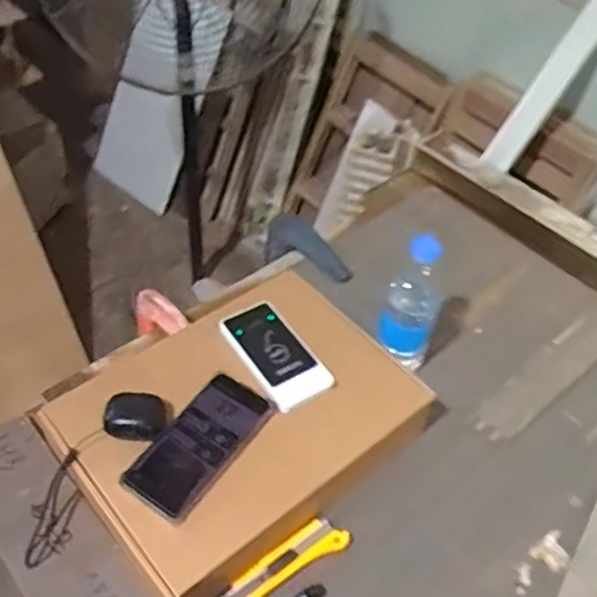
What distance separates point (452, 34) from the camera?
1.610m

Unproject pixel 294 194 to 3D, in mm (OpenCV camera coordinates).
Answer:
(-13, -300, 1956)

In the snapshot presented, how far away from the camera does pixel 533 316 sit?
969mm

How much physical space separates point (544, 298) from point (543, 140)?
0.568 m

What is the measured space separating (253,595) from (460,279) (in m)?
0.532

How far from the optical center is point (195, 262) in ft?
6.077

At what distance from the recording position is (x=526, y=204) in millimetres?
1124

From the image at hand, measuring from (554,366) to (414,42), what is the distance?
1.034 metres

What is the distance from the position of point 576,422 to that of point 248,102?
135.0cm

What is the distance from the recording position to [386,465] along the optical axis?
78.5 centimetres

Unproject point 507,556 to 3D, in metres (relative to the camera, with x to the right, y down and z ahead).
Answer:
(0.223, 0.276, 0.734)

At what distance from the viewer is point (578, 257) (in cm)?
106.4

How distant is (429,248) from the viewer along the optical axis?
74.6 cm

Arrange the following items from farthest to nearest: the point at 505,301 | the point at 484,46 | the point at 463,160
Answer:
the point at 484,46 > the point at 463,160 > the point at 505,301

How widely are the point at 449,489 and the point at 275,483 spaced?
0.723 ft

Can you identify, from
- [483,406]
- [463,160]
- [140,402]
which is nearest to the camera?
[140,402]

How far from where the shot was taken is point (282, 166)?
194.3 cm

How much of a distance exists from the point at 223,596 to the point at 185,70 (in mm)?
1066

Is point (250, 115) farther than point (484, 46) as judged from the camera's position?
Yes

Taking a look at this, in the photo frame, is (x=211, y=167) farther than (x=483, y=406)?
Yes

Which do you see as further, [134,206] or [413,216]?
[134,206]

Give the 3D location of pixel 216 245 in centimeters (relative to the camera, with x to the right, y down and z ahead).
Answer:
(-26.4, -16.9, 217.3)

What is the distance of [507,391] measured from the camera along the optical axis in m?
0.875
